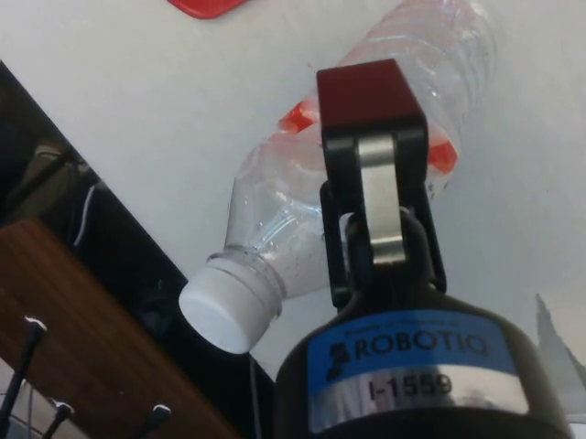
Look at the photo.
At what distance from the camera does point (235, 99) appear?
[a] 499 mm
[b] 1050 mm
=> a
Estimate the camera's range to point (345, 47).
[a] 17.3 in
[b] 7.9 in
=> a
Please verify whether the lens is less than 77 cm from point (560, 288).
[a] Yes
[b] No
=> a
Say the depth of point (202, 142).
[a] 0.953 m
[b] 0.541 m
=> b
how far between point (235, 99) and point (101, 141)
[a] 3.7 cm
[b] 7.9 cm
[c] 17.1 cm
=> c
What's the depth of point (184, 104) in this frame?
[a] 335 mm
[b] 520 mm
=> b
